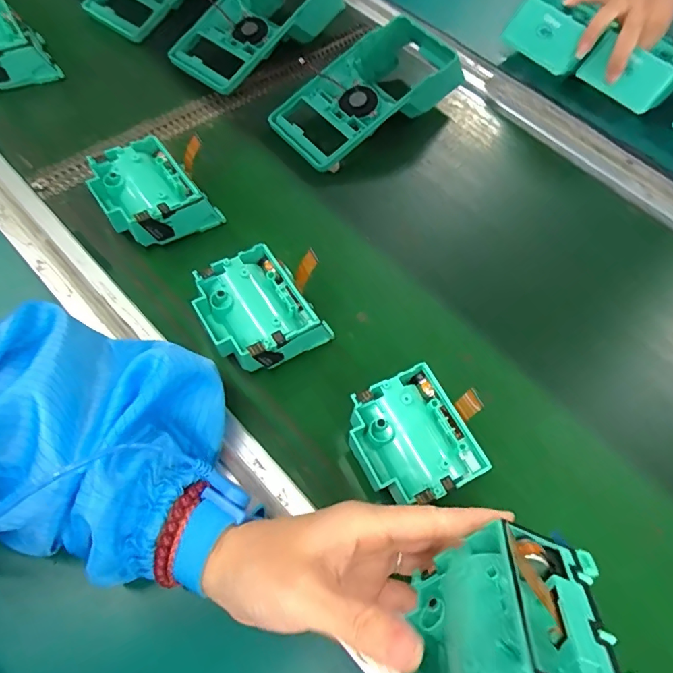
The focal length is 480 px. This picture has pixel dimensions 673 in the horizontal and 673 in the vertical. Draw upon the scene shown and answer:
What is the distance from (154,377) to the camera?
0.243m

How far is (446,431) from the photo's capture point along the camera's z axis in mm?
286

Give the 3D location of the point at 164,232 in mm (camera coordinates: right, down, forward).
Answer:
(-129, -78, 360)

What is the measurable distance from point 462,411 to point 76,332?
0.766 ft

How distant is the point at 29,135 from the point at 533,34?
528 millimetres

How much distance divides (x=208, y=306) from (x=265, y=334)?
4.6 centimetres

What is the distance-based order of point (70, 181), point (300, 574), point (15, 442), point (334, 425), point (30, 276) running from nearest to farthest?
point (300, 574)
point (15, 442)
point (334, 425)
point (30, 276)
point (70, 181)

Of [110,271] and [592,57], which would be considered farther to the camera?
[592,57]

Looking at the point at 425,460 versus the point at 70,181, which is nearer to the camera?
the point at 425,460

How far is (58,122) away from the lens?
49.1 centimetres

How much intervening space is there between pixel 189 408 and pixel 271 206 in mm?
221

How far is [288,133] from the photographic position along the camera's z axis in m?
0.441

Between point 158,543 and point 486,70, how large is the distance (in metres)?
0.542

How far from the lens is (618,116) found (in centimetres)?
47.6

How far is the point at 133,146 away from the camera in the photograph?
376 millimetres

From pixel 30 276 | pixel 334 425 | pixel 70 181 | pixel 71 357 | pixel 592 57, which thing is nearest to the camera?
pixel 71 357

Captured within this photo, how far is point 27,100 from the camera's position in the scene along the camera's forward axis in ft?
1.554

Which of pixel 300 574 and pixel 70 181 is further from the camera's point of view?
pixel 70 181

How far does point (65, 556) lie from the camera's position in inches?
10.54

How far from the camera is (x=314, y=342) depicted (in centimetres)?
33.6

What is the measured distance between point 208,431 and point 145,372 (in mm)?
50

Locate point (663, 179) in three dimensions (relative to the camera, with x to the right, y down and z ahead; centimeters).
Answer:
(31.1, -15.0, 45.6)

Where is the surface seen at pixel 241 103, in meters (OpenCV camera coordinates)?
(-0.092, -0.225, 0.462)
